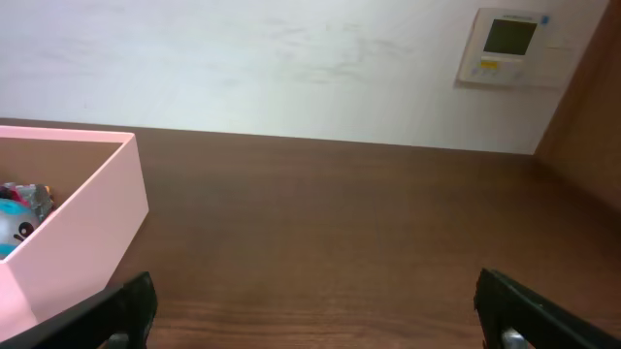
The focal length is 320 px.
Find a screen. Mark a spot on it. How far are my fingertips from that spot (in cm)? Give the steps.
Where the fingertips would meet: pixel (307, 288), depth: about 9.5 cm
Screen: pixel (510, 48), depth: about 55.1 cm
Ahead = object depth - fingertip depth = 55.1 - 9.5 = 45.6 cm
Right of the fingertips: about 35.9 cm
Down from the fingertips: about -25.5 cm
Distance = sqrt(ahead^2 + right^2 + down^2) = sqrt(45.6^2 + 35.9^2 + (-25.5)^2) = 63.4 cm
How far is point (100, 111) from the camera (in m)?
0.58
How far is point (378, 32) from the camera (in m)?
0.54
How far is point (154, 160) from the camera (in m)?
0.49
